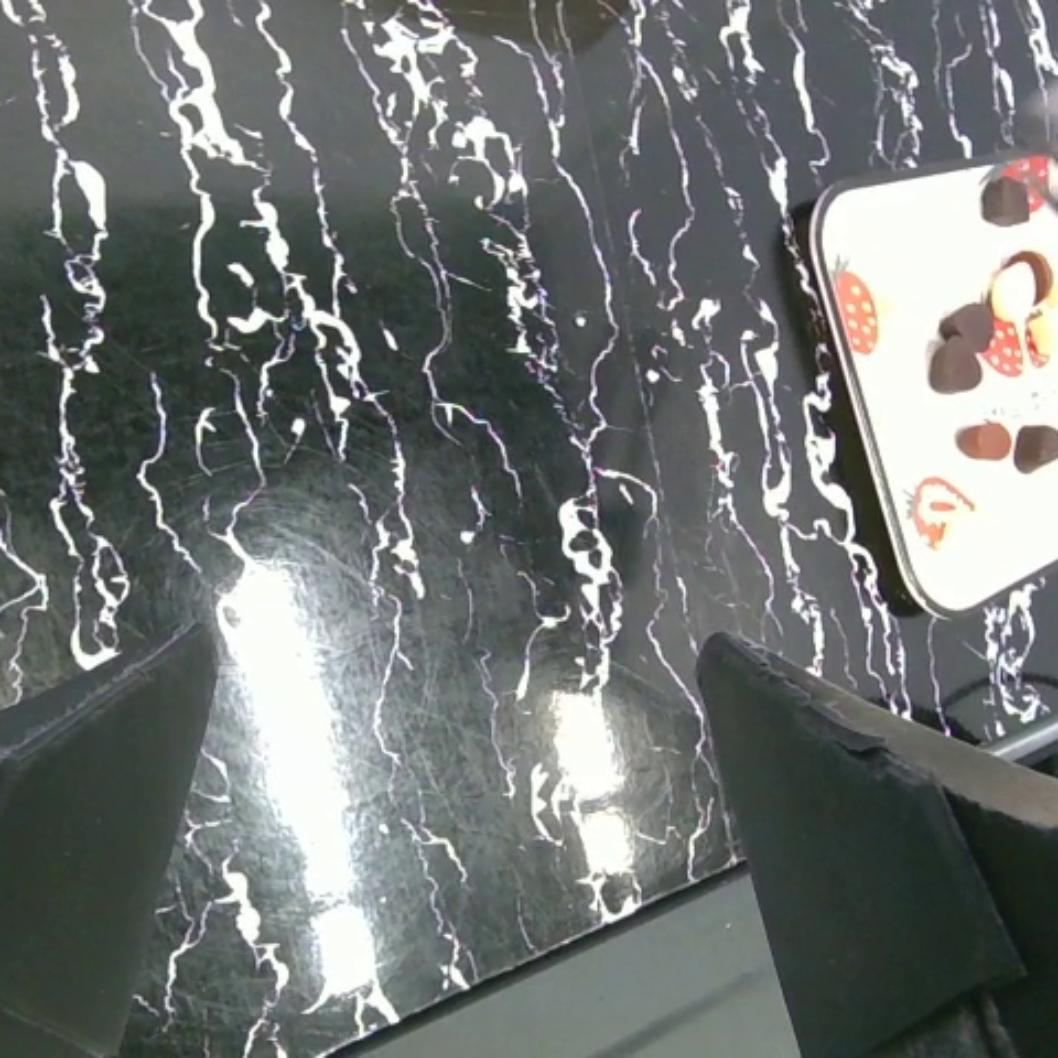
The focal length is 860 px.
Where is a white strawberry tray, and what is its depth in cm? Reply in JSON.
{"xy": [1001, 340], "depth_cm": 56.1}
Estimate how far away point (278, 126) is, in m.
0.37
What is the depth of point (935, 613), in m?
0.50
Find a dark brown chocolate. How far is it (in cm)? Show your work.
Location: (957, 369)
Endpoints: (955, 336), (955, 393)
Size in the image = 393 - 336 = 57 px
Real size ≈ 3.5 cm
Distance = focal length · real size / size in the image = 860 · 3.5 / 57 = 52.8 cm
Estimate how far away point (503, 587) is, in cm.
40.2
